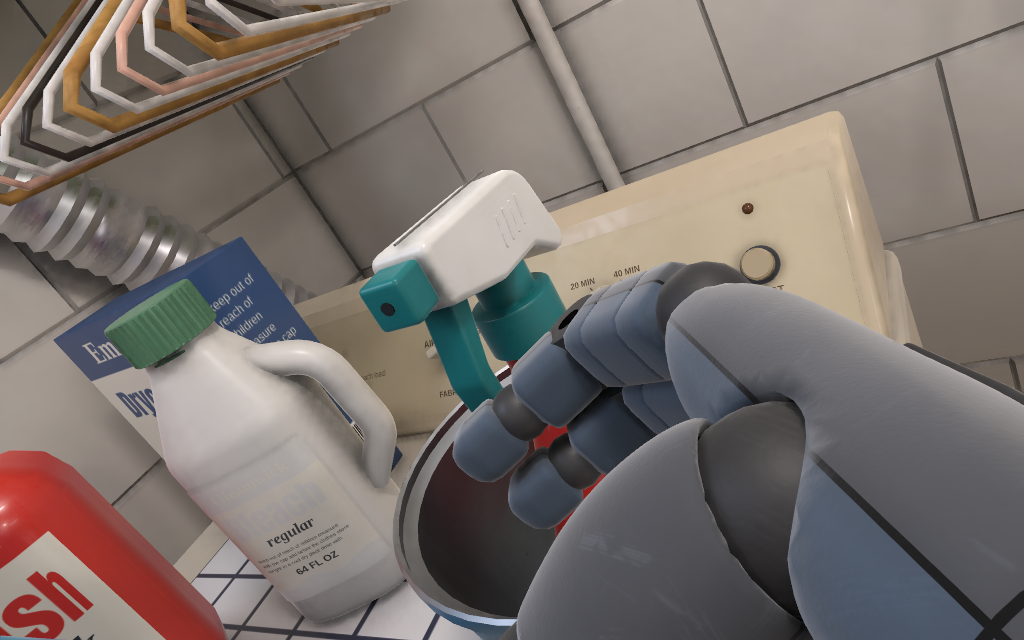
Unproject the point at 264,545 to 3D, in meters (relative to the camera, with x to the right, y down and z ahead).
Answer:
(-0.178, 0.162, 0.476)

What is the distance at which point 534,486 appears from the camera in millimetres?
161

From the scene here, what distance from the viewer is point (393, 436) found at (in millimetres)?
495

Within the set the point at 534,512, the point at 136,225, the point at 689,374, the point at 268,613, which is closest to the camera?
the point at 689,374

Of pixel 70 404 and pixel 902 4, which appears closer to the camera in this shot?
pixel 902 4

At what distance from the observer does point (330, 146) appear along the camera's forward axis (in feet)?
3.532

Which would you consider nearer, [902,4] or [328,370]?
[328,370]

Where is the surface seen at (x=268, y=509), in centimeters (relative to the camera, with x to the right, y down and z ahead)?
(-17.1, 13.3, 46.3)

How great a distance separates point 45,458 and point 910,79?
880 mm

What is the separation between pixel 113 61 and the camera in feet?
3.022

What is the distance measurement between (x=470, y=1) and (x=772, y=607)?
90.8 centimetres

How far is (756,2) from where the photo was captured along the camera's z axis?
73.6 cm

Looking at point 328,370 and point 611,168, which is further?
point 611,168

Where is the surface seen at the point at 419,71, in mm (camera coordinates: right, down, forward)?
(-132, -353, 940)

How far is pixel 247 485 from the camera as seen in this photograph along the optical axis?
0.454 meters

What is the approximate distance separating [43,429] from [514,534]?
2.230ft

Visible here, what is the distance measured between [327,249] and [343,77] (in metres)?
0.303

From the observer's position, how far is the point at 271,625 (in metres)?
0.548

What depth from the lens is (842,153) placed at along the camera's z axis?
0.475 metres

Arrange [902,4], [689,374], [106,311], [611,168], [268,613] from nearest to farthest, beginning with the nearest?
1. [689,374]
2. [268,613]
3. [106,311]
4. [902,4]
5. [611,168]

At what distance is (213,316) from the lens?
1.506ft

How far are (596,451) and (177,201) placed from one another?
0.964 m

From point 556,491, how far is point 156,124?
1.859 feet
